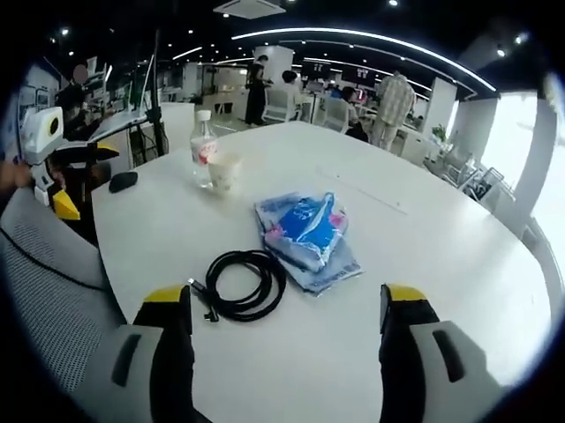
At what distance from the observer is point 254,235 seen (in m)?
0.318

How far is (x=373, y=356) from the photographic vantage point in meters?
0.163

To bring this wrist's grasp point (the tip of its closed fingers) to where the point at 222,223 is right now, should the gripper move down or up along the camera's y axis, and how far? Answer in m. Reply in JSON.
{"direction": "up", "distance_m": 0.027}

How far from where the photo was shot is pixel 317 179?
1.673ft

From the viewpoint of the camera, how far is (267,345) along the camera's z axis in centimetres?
17.6

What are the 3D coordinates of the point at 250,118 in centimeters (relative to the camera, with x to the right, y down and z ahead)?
(-71.4, -183.0, 346.7)

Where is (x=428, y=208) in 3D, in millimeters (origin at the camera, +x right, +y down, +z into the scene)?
(466, 1, 479)

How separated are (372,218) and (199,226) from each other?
14.49 inches

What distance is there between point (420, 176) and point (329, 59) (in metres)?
5.599

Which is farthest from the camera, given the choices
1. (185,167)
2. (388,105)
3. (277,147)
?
(388,105)

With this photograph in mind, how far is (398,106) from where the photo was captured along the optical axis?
73.51 inches

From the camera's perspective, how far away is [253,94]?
3129mm

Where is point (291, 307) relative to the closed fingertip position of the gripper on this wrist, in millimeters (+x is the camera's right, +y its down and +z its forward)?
(-3, 77, 94)

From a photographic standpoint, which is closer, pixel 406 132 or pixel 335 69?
pixel 406 132

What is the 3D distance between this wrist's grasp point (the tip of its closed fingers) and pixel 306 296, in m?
0.131

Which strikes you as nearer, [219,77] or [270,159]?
[270,159]

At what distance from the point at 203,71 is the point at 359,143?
18.714 feet

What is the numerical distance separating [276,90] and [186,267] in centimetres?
303.5

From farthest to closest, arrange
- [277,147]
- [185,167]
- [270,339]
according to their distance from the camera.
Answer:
[277,147] > [185,167] > [270,339]

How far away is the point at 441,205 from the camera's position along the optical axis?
0.511 meters

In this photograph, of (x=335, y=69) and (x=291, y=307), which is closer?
(x=291, y=307)

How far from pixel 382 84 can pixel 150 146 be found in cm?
287.0

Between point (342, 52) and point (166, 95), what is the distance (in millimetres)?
5252

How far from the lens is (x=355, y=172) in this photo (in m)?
0.589

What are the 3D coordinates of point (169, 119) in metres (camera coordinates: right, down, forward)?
(-1.229, -0.939, 1.537)

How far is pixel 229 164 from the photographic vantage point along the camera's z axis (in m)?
0.348

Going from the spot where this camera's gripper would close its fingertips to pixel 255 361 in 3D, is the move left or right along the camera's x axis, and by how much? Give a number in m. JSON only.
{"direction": "left", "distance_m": 0.045}
